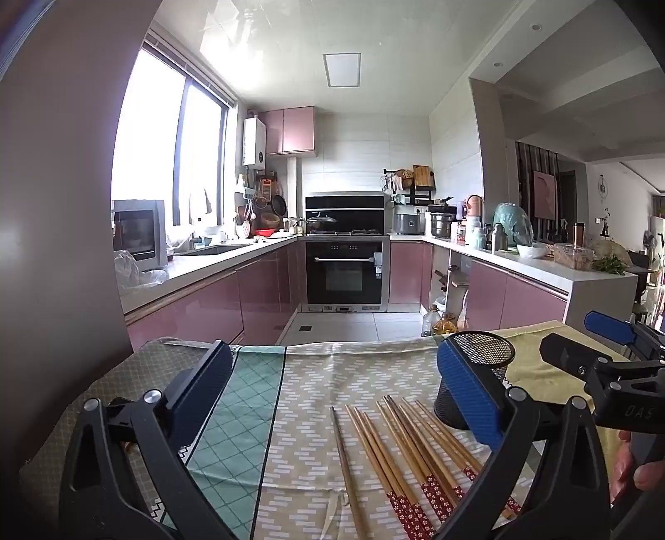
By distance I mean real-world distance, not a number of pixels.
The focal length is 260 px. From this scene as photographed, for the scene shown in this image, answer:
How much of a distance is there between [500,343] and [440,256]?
1.927m

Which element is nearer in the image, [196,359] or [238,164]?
[196,359]

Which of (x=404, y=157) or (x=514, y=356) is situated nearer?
(x=514, y=356)

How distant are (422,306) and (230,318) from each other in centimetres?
200.4

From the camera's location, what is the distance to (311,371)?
0.378 m

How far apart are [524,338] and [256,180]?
2826 mm

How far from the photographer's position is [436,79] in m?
1.727

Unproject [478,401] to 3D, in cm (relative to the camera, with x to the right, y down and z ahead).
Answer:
(5.0, 4.6, 6.9)

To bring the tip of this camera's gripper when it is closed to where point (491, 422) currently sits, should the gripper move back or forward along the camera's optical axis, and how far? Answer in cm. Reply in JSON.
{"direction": "back", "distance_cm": 7.1}

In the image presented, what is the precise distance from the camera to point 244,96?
2.063 metres

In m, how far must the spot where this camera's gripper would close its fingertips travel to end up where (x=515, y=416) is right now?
0.096

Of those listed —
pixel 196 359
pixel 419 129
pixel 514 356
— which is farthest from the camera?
pixel 419 129

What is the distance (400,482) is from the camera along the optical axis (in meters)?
0.173

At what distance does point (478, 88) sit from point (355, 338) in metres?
2.392

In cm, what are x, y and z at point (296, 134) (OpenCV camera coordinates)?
(-41.3, -150.1, 256.2)

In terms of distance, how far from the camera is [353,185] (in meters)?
2.891

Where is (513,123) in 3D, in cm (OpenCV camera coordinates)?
(229.1, -185.8, 227.1)

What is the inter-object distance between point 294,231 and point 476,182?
75.10 inches

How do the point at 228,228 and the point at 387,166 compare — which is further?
the point at 387,166

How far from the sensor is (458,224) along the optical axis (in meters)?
1.897

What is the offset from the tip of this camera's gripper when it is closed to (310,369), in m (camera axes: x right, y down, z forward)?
(-0.036, 0.124, 0.252)

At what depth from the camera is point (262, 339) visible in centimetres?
149.6

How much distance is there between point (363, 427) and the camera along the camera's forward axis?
0.258m

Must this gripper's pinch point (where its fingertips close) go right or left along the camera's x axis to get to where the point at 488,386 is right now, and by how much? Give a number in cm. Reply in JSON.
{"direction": "right", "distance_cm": 5.3}

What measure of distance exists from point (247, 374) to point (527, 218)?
1.940 metres

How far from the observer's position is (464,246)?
4.705ft

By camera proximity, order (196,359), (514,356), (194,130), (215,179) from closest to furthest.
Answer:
(514,356), (196,359), (194,130), (215,179)
